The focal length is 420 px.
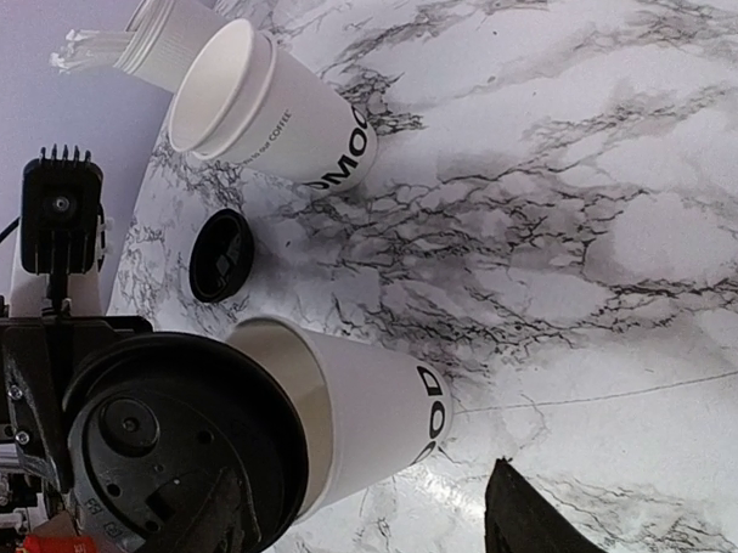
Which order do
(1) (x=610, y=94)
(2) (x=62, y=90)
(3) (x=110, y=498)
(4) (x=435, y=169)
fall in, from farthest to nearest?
(2) (x=62, y=90) > (4) (x=435, y=169) > (1) (x=610, y=94) > (3) (x=110, y=498)

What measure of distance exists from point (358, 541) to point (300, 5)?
0.527 meters

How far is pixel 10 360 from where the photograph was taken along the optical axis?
12.0 centimetres

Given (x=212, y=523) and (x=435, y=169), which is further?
(x=435, y=169)

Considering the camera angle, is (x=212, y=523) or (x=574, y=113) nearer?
(x=212, y=523)

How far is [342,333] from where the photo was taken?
0.927ft

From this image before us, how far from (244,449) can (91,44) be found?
0.378m

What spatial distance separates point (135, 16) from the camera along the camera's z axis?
36.9cm

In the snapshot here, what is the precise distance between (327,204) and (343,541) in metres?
0.246

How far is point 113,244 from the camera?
65.3 cm

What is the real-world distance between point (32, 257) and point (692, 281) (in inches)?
11.52

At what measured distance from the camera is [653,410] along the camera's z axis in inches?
6.14

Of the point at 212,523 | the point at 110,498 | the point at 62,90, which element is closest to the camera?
the point at 212,523

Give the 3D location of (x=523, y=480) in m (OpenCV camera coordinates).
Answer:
(0.035, 0.045, 0.082)

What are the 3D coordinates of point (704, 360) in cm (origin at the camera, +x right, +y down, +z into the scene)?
(15.2, 3.7, 14.5)

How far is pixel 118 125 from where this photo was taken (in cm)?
61.5

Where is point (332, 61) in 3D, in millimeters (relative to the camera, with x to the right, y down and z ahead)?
(-33, -198, 351)

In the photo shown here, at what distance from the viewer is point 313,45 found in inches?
14.90

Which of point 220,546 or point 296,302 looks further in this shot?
point 296,302

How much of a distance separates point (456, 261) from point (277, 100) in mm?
136

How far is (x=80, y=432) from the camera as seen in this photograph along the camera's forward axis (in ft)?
0.322

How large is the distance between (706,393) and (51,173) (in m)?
0.293

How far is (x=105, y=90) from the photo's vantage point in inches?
22.74
